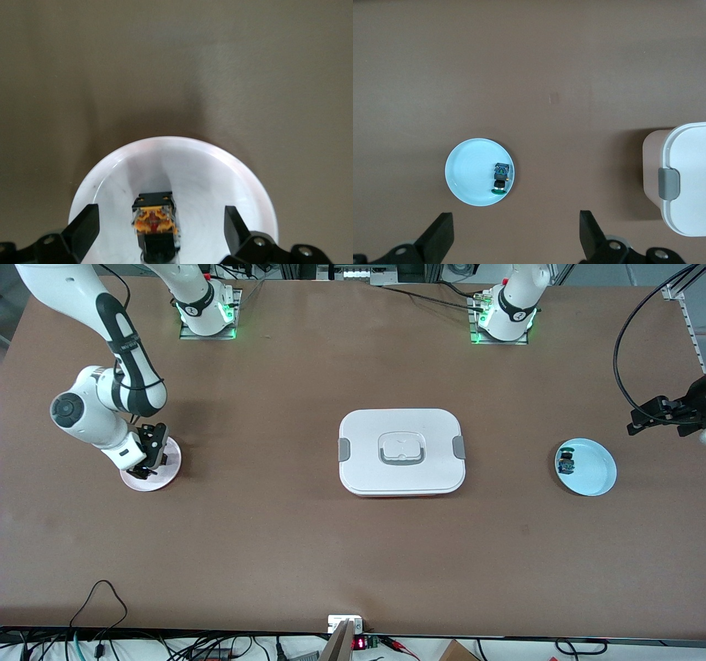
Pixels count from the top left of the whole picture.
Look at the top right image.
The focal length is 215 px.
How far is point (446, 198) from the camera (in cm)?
58.9
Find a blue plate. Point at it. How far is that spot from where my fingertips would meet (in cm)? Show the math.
Where the fingertips would meet: at (517, 215), depth ≈ 16.4 cm
Blue plate: at (466, 170), depth ≈ 58.0 cm
Ahead = object depth − fingertip depth = 58.0 − 16.4 = 41.6 cm
Right of the fingertips ≈ -16.6 cm
Down from the fingertips ≈ 3.7 cm
Distance = √(ahead² + right² + down²) = √(41.6² + (-16.6)² + 3.7²) = 44.9 cm
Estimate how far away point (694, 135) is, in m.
0.419
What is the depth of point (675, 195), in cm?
42.6
